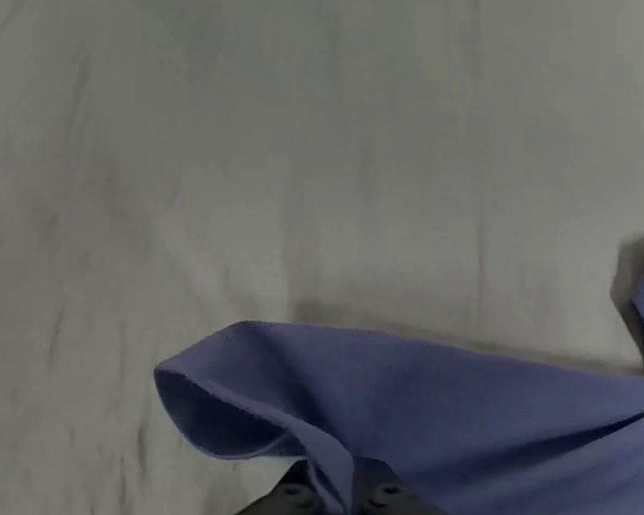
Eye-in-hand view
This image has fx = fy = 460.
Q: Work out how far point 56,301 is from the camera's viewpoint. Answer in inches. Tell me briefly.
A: The z-distance from the camera to point 56,301 is 6.0 inches.
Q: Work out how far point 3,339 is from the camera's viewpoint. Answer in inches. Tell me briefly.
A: The z-distance from the camera to point 3,339 is 5.7 inches.
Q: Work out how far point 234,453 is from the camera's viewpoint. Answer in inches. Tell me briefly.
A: The z-distance from the camera to point 234,453 is 5.2 inches.
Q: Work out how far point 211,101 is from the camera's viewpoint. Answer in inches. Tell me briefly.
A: The z-distance from the camera to point 211,101 is 7.8 inches.
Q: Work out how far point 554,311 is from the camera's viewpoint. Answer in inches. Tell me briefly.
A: The z-distance from the camera to point 554,311 is 6.7 inches.
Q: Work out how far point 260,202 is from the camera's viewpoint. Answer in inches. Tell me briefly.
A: The z-distance from the camera to point 260,202 is 7.0 inches.
